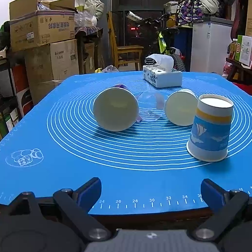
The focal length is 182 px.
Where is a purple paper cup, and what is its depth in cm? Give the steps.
Pixel: (115, 108)
Opposite edges: (92, 109), (138, 109)
Apparent span = 138 - 92 = 46 px
Real span ≈ 8.1 cm
Distance = focal length * real span / apparent span = 182 * 8.1 / 46 = 32.0 cm
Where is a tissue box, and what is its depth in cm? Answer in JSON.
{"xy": [162, 75], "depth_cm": 53.6}
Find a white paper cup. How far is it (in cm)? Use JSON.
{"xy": [181, 107], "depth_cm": 33.8}
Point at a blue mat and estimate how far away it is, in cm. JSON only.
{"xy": [79, 168], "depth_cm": 24.6}
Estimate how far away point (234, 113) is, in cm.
41.6
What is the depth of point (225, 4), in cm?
168.6
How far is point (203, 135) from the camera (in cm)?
25.2
